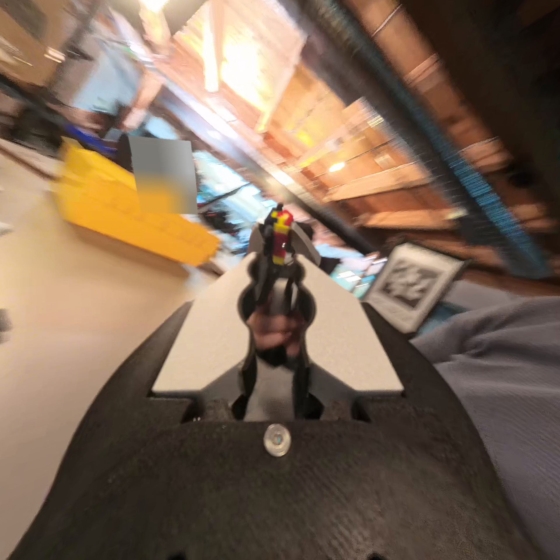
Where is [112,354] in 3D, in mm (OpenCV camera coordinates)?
(-132, 59, 185)

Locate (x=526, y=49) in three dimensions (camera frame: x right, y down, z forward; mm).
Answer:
(1963, -1835, 1872)

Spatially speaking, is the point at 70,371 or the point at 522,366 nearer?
the point at 70,371

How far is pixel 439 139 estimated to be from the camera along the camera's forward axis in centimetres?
233.7

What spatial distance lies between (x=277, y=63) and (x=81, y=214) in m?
4.823

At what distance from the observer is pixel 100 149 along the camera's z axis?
3.381m

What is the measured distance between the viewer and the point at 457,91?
2.096 metres

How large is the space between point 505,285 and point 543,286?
1.630ft

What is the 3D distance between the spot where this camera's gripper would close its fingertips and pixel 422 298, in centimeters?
76.9

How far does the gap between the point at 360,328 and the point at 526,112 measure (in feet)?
10.546

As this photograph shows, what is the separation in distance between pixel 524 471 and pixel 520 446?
18mm

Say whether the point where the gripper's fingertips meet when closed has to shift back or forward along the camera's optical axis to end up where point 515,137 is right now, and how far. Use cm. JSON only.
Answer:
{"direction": "forward", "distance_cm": 200.6}

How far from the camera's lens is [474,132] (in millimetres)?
2938

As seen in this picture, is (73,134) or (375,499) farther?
(73,134)

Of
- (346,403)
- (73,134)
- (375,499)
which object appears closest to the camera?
(375,499)

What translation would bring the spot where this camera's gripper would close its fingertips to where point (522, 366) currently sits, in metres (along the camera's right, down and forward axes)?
(0.249, 0.104, 0.089)

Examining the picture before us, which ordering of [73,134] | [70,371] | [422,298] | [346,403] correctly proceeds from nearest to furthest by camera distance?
[346,403]
[70,371]
[422,298]
[73,134]

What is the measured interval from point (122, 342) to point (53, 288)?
0.084 m

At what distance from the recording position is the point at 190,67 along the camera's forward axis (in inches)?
195.00

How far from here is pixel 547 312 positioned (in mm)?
275

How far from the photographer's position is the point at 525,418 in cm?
19.7

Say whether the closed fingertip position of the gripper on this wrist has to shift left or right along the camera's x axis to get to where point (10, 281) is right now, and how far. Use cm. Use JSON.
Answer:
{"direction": "left", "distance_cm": 21.7}

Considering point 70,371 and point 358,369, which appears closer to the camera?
point 358,369

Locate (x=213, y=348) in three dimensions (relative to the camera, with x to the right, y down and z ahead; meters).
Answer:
(-0.021, 0.022, 0.075)

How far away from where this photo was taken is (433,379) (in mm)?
67

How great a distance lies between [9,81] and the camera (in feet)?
5.342

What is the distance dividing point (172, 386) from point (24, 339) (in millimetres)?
163
